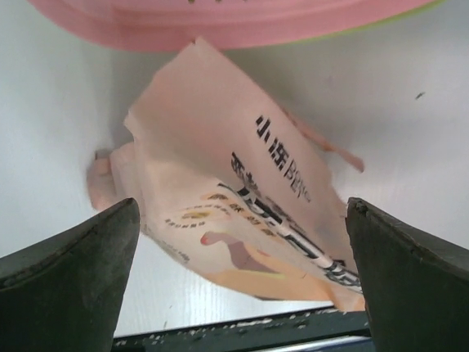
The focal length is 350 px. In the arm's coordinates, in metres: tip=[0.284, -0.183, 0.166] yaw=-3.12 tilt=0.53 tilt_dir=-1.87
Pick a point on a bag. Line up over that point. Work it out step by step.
Bag: pixel (221, 170)
Going straight down, the gripper lands at: (239, 199)
Offset right in the image ~ -0.007 m
Offset up in the image ~ 0.011 m
Image right, in the arm's axes = (cos(yaw), sin(yaw)) = (cos(-3.12), sin(-3.12)) = (-1.000, -0.022)
Image up, in the arm's axes = (-sin(yaw), cos(yaw)) = (0.022, -1.000)
Move = offset right * image right + offset up * image up = -0.007 * (-1.000, -0.022) + 0.011 * (0.022, -1.000) = (0.007, -0.011) m
Target = tip + move = (0.284, -0.183) + (0.007, -0.011) = (0.291, -0.194) m
Distance to move = sqrt(0.007**2 + (-0.011)**2) = 0.013 m
Lined up to begin with (within 0.02 m)? 0.013 < 0.02, so yes
